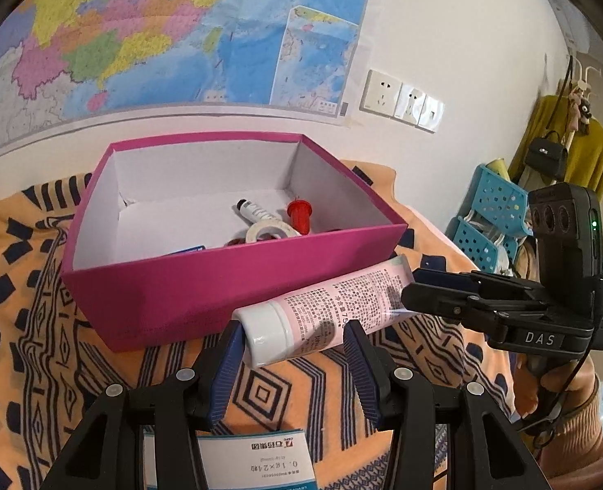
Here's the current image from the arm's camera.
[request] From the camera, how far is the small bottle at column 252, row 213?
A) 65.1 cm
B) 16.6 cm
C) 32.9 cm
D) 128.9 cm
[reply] C)
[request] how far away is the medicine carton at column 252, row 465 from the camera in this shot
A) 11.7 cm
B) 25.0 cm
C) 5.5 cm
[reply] A)
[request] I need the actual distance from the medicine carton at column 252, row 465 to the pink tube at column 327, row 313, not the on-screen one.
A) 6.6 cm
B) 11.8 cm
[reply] B)
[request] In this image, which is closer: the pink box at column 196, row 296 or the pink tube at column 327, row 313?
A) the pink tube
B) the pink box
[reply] A)
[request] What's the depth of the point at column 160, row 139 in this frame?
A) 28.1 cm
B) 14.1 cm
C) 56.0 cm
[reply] A)
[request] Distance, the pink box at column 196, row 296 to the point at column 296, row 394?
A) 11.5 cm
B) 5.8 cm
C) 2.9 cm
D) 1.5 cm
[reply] A)
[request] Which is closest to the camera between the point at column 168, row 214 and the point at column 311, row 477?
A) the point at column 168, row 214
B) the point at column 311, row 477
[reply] B)
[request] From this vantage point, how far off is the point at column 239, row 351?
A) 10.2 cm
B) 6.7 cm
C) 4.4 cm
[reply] A)
